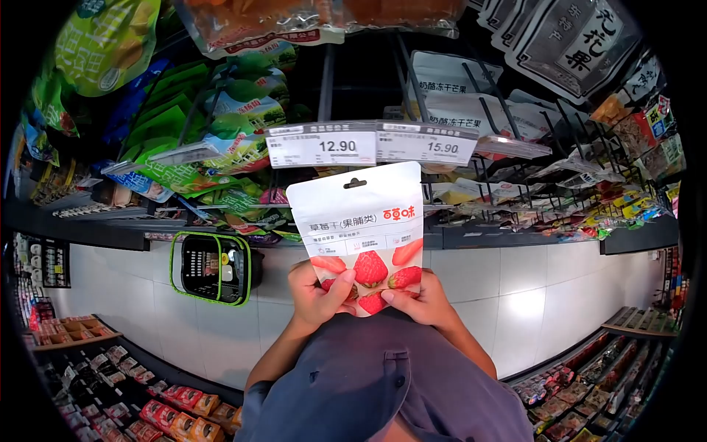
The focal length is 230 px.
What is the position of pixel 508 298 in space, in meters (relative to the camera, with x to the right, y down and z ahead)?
(1.242, 0.604, 1.388)

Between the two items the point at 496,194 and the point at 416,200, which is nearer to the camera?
the point at 416,200

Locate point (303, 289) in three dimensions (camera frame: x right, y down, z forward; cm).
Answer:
(-5.9, 8.3, 26.7)

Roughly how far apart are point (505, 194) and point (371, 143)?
25.07 inches

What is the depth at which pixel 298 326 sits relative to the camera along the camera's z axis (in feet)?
0.975

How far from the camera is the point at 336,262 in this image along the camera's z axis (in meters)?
0.259

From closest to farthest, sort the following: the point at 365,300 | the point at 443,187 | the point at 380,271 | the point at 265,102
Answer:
the point at 380,271, the point at 365,300, the point at 265,102, the point at 443,187

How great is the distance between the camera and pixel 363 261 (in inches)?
9.98

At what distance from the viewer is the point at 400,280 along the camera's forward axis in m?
0.278

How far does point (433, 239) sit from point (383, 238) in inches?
48.29

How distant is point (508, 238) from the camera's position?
1.176m

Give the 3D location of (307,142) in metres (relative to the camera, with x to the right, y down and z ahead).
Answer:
(-0.038, -0.071, 0.193)

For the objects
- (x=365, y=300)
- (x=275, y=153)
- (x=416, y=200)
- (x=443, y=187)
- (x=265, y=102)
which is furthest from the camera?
(x=443, y=187)

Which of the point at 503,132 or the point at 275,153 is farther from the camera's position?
the point at 503,132

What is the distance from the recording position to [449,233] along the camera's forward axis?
4.234ft

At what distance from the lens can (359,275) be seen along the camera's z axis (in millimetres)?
263

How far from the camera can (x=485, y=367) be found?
30.5cm

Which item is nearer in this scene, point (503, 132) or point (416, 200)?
point (416, 200)

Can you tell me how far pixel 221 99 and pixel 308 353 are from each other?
409 mm

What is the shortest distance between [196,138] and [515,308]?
2072 millimetres

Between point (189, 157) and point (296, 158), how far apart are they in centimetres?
22.9

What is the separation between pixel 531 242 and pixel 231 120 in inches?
69.25

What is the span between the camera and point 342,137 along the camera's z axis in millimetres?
188
